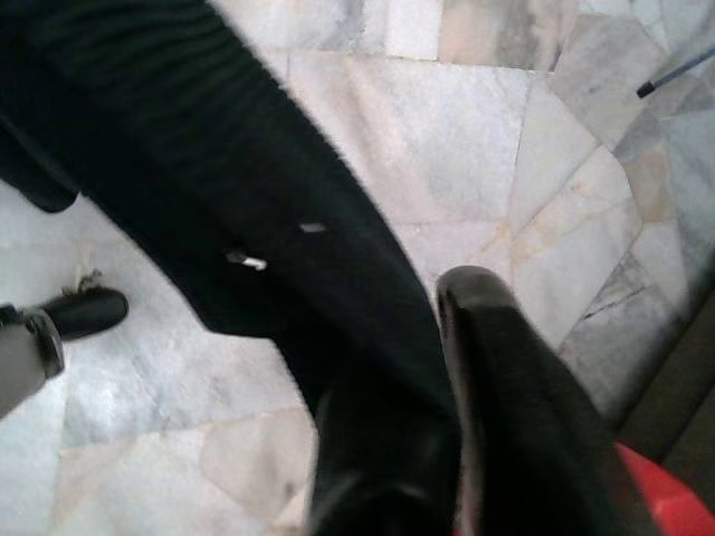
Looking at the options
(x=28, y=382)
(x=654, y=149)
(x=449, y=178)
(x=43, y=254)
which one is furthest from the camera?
(x=654, y=149)

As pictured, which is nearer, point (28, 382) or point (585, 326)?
point (28, 382)

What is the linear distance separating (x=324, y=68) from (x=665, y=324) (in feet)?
3.189

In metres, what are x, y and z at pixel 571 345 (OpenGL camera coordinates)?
(0.470, -0.181, -0.982)

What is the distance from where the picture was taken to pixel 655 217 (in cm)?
106.4

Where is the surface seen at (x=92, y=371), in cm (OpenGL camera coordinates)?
(-39.8, -16.4, -68.0)

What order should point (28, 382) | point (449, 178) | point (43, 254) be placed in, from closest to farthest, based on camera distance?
point (28, 382) < point (43, 254) < point (449, 178)

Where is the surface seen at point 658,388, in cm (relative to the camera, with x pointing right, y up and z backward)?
(62.5, -25.9, -92.7)

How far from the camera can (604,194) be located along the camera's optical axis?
1015mm

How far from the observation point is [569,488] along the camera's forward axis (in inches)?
2.28

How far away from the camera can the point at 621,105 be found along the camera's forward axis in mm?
1036

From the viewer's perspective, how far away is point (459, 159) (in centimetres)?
89.8

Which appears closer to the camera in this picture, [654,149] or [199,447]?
[199,447]

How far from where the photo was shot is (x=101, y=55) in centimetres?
7.6

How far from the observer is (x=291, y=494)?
780mm

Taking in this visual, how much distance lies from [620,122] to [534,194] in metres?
0.303

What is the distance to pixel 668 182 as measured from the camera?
1.080m

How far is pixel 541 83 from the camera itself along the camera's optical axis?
0.964 m

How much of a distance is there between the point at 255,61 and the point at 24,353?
0.386 meters

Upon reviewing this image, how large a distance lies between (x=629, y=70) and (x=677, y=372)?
683 millimetres

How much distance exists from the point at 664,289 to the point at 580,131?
435mm

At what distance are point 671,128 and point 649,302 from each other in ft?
1.390

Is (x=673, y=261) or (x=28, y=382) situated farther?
(x=673, y=261)
